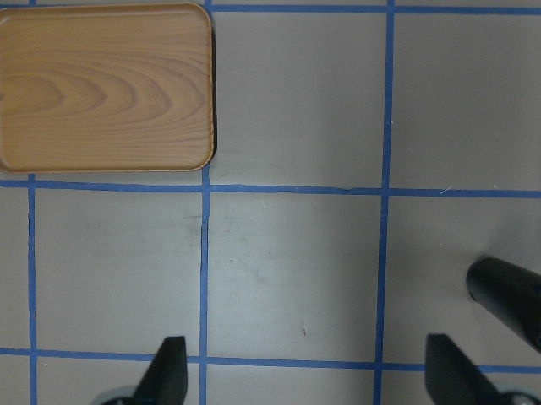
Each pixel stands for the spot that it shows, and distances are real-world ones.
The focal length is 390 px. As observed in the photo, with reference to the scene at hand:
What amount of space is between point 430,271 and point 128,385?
0.449m

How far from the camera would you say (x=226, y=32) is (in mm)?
522

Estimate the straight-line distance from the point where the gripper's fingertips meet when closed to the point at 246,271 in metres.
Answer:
0.380

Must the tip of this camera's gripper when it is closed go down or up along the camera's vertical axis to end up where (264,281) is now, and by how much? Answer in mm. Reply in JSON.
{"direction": "down", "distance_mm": 51}

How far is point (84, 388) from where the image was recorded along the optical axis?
55.2cm

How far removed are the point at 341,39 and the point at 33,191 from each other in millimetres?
469

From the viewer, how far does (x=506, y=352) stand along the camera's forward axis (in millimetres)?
530

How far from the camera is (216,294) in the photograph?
0.539 metres

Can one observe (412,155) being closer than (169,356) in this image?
No

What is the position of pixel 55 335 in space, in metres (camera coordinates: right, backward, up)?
(-0.308, -0.549, -0.189)

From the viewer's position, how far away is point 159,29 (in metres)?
0.522

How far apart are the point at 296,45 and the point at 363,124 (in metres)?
0.138

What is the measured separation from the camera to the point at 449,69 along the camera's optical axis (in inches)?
20.26

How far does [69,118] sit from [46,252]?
0.190m

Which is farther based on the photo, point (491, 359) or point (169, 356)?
point (491, 359)

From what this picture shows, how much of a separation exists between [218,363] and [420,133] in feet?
1.368

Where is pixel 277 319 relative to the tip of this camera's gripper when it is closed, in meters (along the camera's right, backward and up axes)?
(-0.007, -0.377, -0.103)

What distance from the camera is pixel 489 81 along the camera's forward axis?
0.513 m

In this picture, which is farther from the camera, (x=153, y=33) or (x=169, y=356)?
(x=153, y=33)

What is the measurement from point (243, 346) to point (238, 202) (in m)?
0.200

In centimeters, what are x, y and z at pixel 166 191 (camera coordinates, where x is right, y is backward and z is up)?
(-14.7, -53.5, 1.3)

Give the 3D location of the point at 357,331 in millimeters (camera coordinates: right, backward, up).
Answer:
(113, -534, -177)

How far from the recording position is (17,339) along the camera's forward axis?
1.810 ft

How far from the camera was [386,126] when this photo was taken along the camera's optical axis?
52.1 centimetres

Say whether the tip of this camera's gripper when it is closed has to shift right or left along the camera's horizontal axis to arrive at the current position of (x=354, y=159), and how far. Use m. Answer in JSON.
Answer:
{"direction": "right", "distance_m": 0.096}
